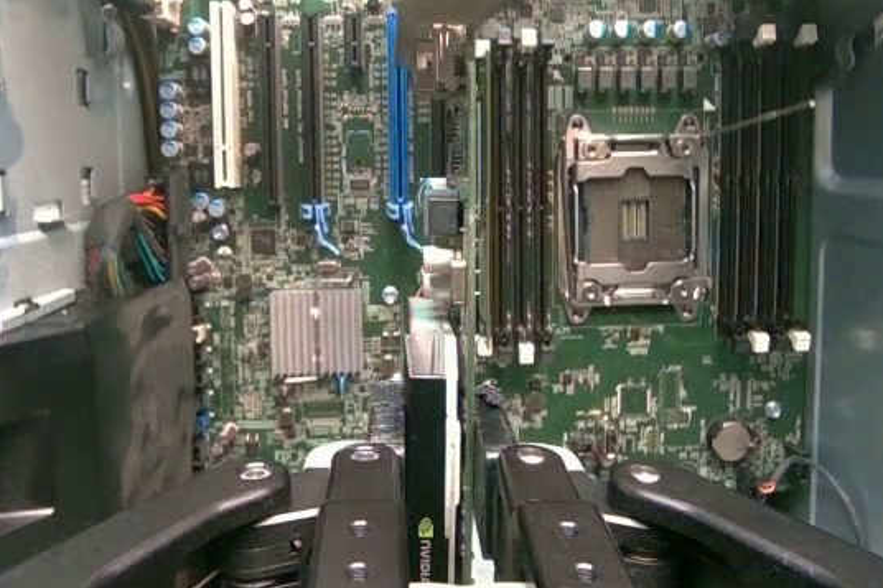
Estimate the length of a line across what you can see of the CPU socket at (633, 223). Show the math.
Physical size ≈ 8.4 cm
Opposite edges: (632, 135), (634, 306)
Apparent size = √((634 − 632)² + (306 − 135)²) = 171 px
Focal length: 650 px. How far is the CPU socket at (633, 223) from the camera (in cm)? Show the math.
Depth = focal length × physical size ÷ apparent size = 650 × 8.4 ÷ 171 = 31.9 cm
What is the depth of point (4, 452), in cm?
18.5
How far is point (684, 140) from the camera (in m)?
0.314
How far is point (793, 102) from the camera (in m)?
0.318
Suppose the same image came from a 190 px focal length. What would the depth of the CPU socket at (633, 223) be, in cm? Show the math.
Depth = focal length × physical size ÷ apparent size = 190 × 8.4 ÷ 171 = 9.3 cm
